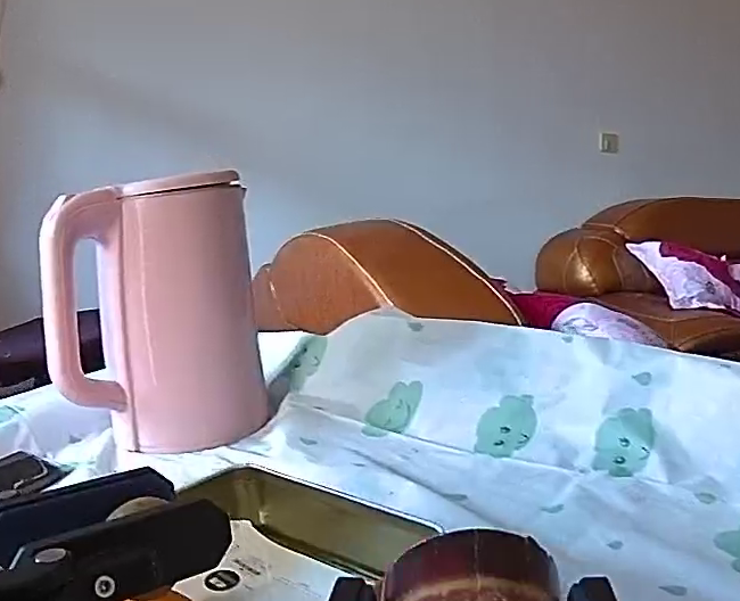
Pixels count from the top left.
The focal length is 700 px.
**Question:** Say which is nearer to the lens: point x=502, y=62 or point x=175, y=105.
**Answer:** Point x=175, y=105.

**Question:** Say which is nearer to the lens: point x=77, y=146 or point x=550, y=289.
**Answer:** Point x=77, y=146.

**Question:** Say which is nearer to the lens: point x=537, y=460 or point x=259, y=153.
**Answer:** Point x=537, y=460.

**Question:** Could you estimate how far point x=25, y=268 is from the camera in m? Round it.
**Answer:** Around 2.3m.

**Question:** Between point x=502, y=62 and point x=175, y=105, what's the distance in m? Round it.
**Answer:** Around 1.3m.

